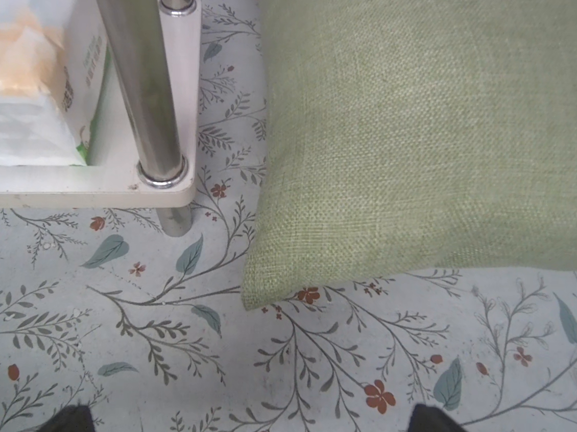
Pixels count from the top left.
<question>i'm wondering: would 0.22 m forward take the fingertips past the pale green fabric pillow near [507, 81]? Answer in JSON.</question>
<answer>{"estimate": true}</answer>
<question>On which side of the pale green fabric pillow near [507, 81] do the gripper's jaws appear in the photo, left or right? Answer in JSON.</question>
<answer>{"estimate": "left"}</answer>
<question>gripper needs to close in on the pale green fabric pillow near [507, 81] — up or down in the frame? Answer in JSON.</question>
<answer>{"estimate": "up"}</answer>
